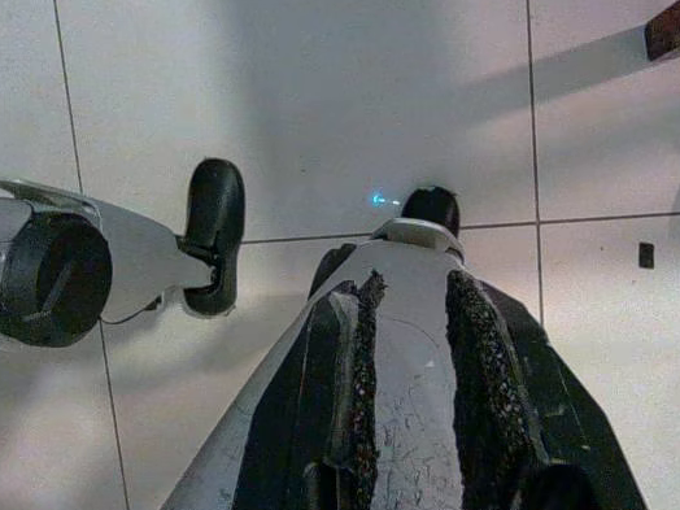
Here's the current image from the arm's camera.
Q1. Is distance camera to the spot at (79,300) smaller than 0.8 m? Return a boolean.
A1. True

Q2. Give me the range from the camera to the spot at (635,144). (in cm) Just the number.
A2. 55.4

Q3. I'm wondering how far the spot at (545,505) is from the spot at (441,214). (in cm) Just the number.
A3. 52.7

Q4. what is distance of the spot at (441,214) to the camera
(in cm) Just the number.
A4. 58.3

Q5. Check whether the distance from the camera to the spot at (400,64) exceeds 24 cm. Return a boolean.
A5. True

